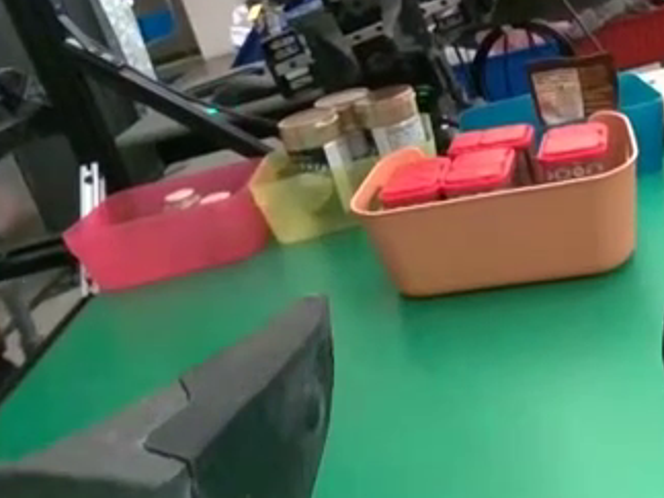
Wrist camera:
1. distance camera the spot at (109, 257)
0.69 m
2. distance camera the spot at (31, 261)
0.79 m
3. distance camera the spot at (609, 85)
0.55 m
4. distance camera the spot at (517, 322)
0.42 m
